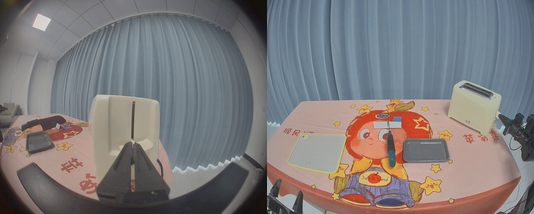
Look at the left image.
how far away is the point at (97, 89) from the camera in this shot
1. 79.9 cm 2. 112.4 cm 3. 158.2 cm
2.
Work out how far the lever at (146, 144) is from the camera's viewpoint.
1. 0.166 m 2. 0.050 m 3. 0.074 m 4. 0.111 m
4.
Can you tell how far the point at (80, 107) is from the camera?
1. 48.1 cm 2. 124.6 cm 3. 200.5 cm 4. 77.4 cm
2.
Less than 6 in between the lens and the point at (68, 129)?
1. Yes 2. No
2.
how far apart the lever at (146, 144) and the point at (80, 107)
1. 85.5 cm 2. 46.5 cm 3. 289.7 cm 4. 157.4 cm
4.
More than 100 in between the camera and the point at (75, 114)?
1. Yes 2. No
2.
